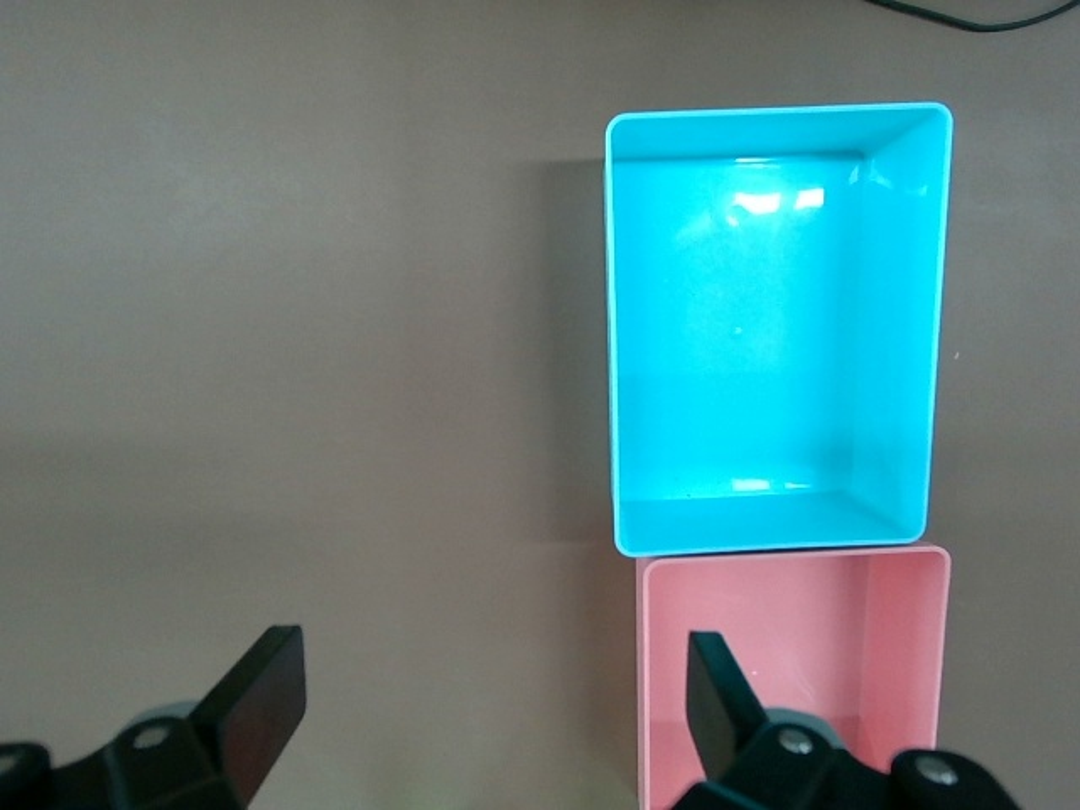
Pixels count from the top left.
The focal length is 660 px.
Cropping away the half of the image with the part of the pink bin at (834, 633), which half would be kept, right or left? Left
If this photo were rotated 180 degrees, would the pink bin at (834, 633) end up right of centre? No
